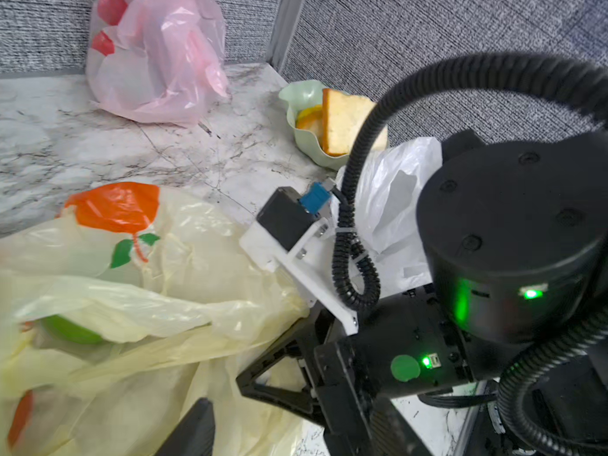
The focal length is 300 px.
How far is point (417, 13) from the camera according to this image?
565 millimetres

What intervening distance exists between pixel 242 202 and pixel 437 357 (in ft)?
1.045

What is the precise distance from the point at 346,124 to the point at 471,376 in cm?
42.1

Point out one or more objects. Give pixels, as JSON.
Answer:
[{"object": "green apple", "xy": [71, 331]}]

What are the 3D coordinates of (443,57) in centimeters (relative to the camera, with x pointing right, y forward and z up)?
(25.0, 56.4, 28.6)

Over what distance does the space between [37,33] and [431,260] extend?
0.587m

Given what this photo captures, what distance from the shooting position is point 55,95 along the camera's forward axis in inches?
15.31

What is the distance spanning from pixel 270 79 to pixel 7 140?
478mm

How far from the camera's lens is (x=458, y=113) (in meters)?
0.579

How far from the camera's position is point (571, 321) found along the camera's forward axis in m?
0.112

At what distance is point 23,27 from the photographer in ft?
1.310

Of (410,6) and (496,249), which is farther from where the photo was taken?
(410,6)

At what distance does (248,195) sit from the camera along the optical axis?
429 millimetres

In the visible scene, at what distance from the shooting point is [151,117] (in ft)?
1.267

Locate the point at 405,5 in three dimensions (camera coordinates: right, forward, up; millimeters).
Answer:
(184, 571, 380)

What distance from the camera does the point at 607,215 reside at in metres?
0.094

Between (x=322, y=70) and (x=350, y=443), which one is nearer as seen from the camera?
(x=350, y=443)

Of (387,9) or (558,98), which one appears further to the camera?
(387,9)
